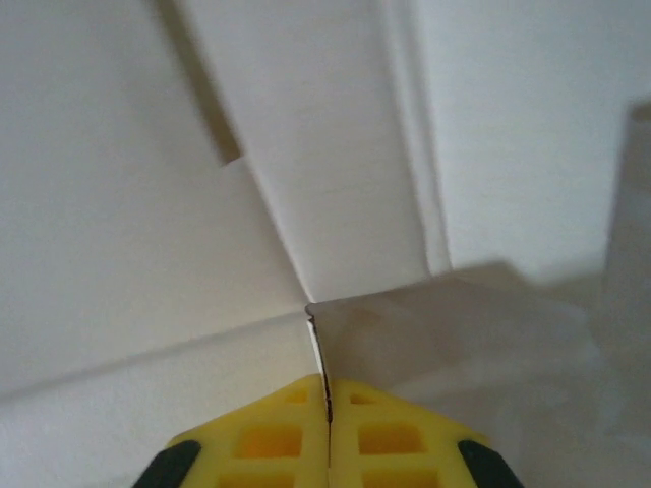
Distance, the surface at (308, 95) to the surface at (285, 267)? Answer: ~4.2 centimetres
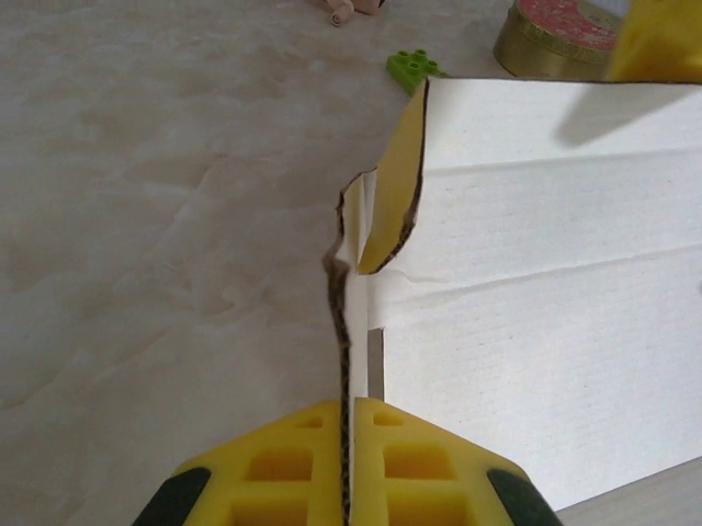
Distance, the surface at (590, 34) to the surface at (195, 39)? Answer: ~30.2 centimetres
